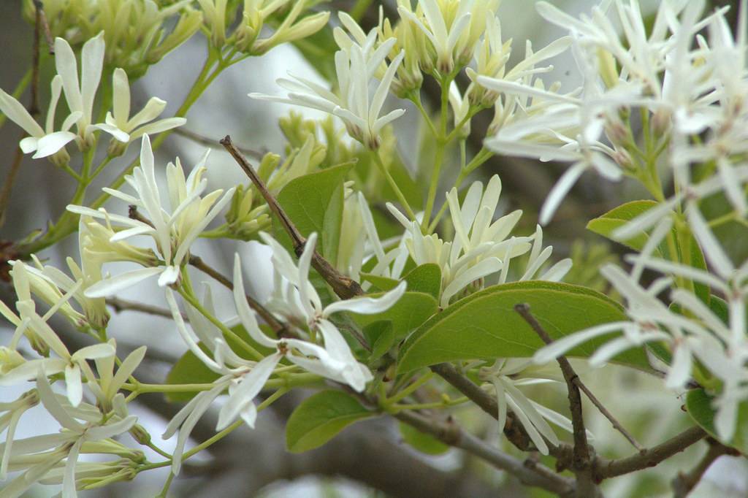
1. Report the depth value at the white flower at x=646, y=331. [inches]
About 8.8 in.
2. how far away is the bare branch fork at x=574, y=408 from the creamy-white flower at x=160, y=218
[inches]
About 3.9 in.
3. Please tell me the depth of the green leaf at x=508, y=328 as seen from the camera. [inches]
About 10.5 in.
